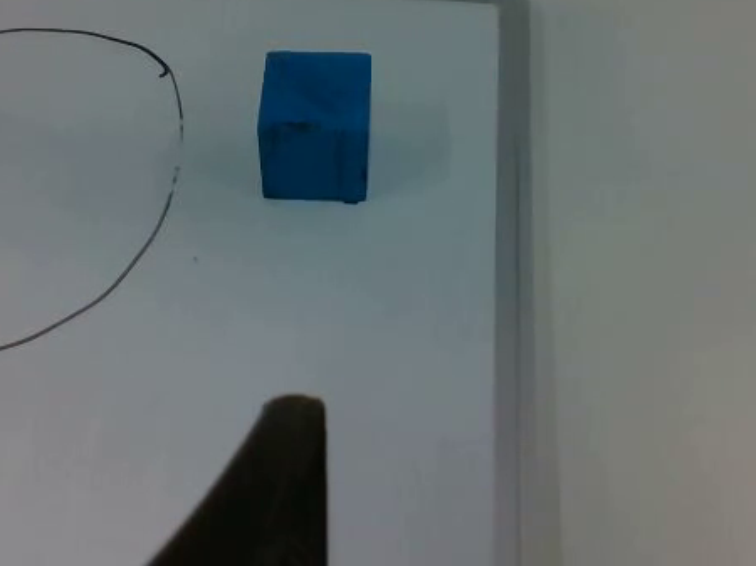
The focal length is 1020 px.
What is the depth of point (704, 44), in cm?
55.5
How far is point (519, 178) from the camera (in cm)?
49.1
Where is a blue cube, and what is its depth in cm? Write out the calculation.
Position in the image: (316, 128)
Opposite edges: (311, 200), (315, 52)
Span in the image = √((315 − 311)² + (200 − 52)²) = 148 px
True span ≈ 6.9 cm
Depth = focal length × true span ÷ span in the image = 1020 × 6.9 ÷ 148 = 47.6 cm
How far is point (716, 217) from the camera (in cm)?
47.6
